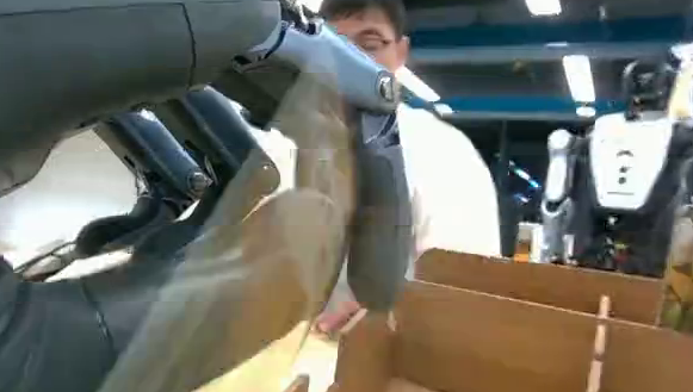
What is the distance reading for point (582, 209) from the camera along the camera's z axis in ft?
6.86

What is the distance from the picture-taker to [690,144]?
186.8 centimetres

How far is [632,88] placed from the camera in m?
2.08

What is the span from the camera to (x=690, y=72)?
1925 millimetres

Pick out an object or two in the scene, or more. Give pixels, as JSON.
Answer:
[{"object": "card", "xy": [236, 296]}]
